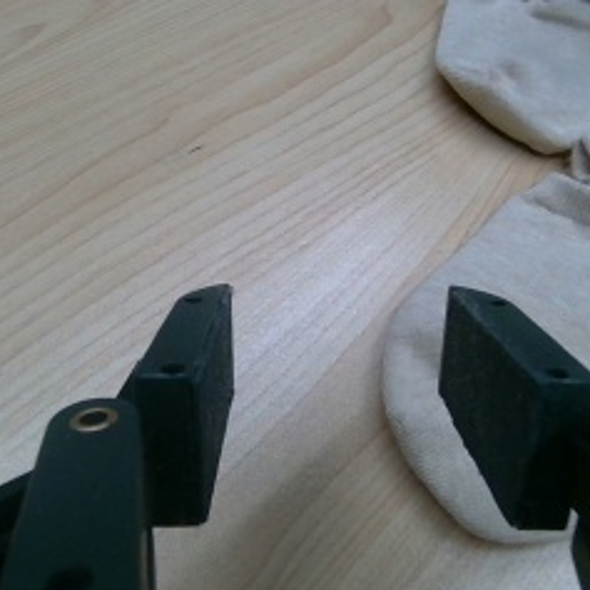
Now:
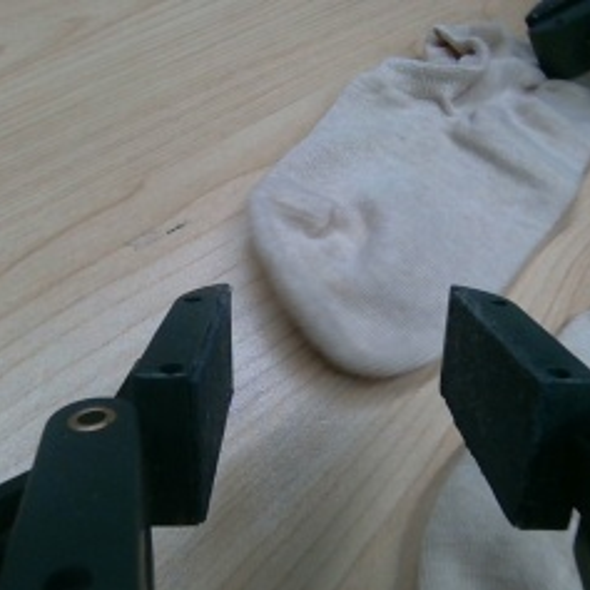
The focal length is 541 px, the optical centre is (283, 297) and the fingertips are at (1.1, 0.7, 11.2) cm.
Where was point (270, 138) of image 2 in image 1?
[269, 81]
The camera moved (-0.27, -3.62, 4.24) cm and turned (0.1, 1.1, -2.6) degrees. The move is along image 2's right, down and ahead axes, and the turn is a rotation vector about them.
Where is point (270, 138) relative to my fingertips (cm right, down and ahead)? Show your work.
In image 1: (269, 81)
Lens distortion: small
Without the rotation = (269, 81) rotated by (-0.1, -1.1, 2.6) degrees = (268, 81)
Disparity in y = 81 − 138 = -57 px
Pixels from centre = 81 − 297 = -216 px
Depth = (focal length × move down − pixels from centre × move ahead) ÷ disparity = (541 × (-3.62) − (-216) × 4.24) ÷ (-57) = (-1958.42 − (-915.84)) ÷ (-57) = -1042.58 ÷ (-57) = 18.3 cm
Right of the camera = (x − centre x) × depth ÷ focal length = (270 − 283) × 18.3 ÷ 541 = -0.4 cm
Down from the camera = (y − centre y) × depth ÷ focal length = (138 − 297) × 18.3 ÷ 541 = -5.4 cm
Offset = (right, down, depth) − fingertips = (-0.4, -5.4, 18.3) − (1.1, 0.7, 11.2) = (-1.5, -6.1, 7.1) cm
Is that point where the fingertips would close? no
